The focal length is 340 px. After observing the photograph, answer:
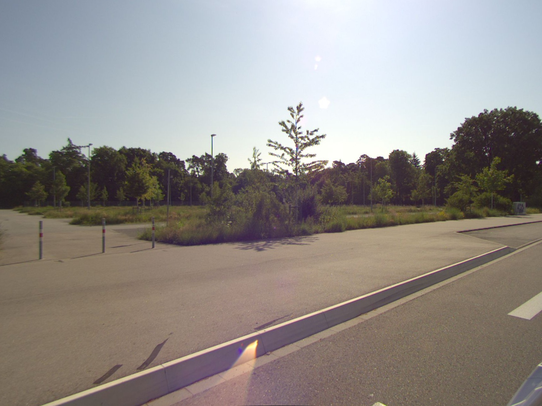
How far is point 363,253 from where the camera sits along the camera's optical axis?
8.80m

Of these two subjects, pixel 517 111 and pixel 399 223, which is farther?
pixel 517 111

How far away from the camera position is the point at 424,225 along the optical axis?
20.0 m

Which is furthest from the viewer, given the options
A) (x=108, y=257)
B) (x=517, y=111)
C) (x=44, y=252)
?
(x=517, y=111)

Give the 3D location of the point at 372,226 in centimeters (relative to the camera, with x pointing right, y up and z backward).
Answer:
(586, -130, -1930)

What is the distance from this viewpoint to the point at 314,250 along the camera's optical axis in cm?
967

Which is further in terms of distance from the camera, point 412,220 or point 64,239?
point 412,220

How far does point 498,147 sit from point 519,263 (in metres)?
64.6

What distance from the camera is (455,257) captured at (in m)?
7.66

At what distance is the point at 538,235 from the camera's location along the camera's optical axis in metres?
14.1

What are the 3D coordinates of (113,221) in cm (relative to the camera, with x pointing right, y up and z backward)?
(-1297, -149, -2804)

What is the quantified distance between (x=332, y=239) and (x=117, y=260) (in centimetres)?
745

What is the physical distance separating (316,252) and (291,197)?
9972 millimetres

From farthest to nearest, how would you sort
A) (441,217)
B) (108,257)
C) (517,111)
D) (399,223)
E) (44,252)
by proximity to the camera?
(517,111) → (441,217) → (399,223) → (44,252) → (108,257)

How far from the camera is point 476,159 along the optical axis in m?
64.8

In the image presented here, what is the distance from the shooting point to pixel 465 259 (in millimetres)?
7537

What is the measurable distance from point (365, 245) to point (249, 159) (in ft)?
98.0

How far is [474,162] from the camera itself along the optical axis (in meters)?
68.7

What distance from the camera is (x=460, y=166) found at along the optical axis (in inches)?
2715

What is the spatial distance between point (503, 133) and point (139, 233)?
6860cm

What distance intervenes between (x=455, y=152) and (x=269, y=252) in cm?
7468

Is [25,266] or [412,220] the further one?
[412,220]

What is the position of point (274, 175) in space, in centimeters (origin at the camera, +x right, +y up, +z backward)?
(19, 128, -1630)
